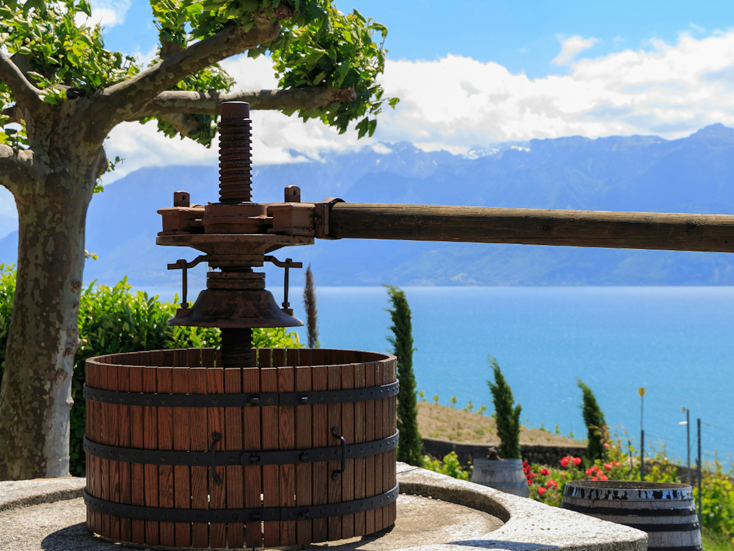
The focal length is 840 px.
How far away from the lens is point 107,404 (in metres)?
4.29

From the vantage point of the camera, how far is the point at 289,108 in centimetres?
804

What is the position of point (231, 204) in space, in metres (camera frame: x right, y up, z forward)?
(-0.71, 0.37, 4.41)

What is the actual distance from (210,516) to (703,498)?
732 centimetres

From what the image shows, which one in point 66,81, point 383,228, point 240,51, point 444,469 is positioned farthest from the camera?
point 444,469

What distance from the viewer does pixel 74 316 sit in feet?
24.8

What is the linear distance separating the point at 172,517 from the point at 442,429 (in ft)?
72.3

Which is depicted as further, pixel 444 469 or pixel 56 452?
pixel 444 469

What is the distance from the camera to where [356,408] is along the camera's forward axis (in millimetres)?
4255

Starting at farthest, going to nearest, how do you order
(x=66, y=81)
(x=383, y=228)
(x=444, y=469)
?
(x=444, y=469)
(x=66, y=81)
(x=383, y=228)

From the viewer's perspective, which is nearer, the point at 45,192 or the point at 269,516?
the point at 269,516

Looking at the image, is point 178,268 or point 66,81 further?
point 66,81

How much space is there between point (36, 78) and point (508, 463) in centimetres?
631

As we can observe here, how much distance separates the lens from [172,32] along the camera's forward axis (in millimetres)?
8065

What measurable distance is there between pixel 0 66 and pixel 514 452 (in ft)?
29.4

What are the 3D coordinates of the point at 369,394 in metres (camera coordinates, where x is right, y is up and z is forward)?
(0.01, -0.60, 4.30)

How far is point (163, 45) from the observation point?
8251 millimetres

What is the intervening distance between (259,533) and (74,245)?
424 cm

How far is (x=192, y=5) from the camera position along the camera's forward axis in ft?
22.0

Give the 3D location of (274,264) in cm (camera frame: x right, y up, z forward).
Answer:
(-53, 7, 486)

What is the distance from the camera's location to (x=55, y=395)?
746 centimetres

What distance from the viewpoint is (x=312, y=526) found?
422cm

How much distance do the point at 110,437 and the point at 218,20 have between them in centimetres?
438
